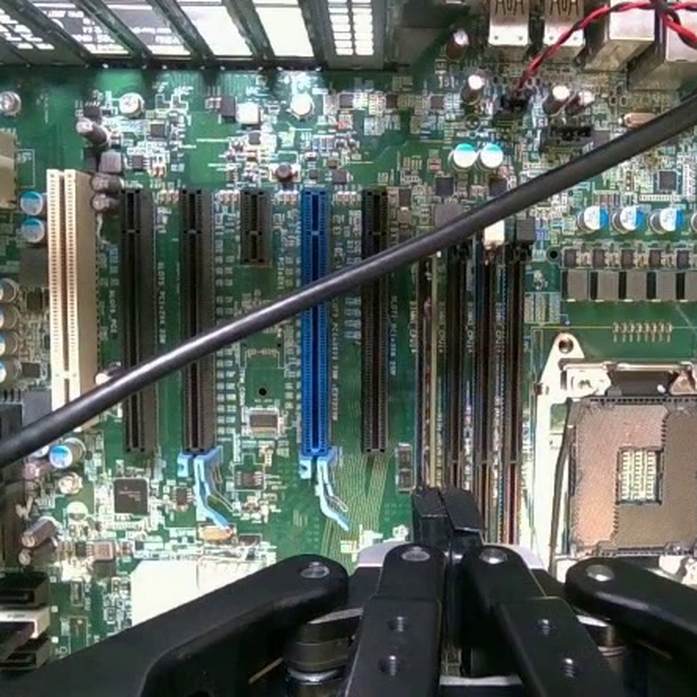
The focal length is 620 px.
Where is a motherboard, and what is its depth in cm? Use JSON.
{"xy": [272, 118], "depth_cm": 21.4}
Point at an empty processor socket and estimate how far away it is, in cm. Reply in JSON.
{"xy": [639, 476], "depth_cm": 22.3}
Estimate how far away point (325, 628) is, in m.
0.097
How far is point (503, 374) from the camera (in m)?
0.219
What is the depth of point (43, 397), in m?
0.213
